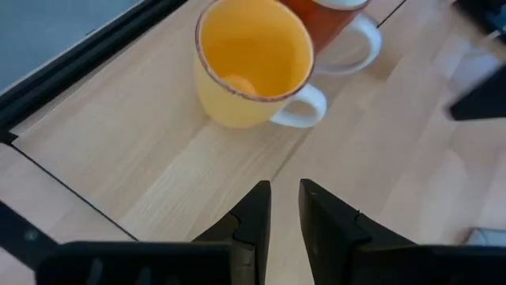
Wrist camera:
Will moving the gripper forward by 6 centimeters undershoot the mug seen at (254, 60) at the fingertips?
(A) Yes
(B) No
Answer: A
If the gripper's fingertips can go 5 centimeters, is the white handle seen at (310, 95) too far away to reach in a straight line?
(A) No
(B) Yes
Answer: B
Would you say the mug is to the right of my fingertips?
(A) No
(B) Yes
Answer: A
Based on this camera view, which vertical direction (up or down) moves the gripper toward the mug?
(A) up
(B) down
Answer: A
